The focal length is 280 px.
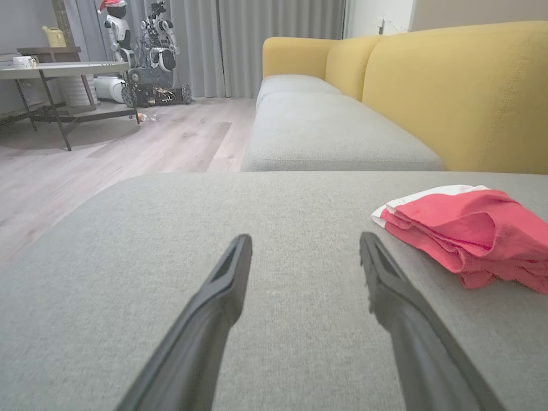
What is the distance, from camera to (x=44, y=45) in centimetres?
266.4

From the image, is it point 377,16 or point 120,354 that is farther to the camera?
point 377,16

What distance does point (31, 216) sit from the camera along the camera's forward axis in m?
1.141

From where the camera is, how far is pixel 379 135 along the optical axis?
2.732 feet

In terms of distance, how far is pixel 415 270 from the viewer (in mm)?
280

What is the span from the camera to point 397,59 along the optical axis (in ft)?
3.804

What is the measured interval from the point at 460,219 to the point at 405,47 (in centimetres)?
113.8

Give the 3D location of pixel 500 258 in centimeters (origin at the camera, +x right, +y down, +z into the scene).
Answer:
(19.7, 4.6, 22.0)

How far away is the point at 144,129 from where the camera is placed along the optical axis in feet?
7.459

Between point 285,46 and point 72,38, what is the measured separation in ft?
6.535

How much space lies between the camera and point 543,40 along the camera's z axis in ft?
1.786

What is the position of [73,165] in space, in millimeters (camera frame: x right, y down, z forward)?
(-1073, -212, 1596)

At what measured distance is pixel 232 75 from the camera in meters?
3.584

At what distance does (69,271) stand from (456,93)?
3.083ft

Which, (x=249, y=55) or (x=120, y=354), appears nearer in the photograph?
(x=120, y=354)

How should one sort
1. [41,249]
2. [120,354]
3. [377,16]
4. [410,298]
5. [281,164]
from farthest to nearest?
[377,16]
[281,164]
[41,249]
[120,354]
[410,298]

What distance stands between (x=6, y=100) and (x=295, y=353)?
104.82 inches

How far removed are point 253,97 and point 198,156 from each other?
7.396 feet

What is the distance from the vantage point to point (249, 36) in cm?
338.6

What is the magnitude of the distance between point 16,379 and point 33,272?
0.140 metres

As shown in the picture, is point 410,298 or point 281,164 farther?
point 281,164

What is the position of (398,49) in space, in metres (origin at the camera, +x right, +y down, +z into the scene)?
(0.530, -0.669, 1.157)

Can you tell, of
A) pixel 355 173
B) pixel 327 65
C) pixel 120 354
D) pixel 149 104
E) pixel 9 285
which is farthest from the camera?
pixel 149 104
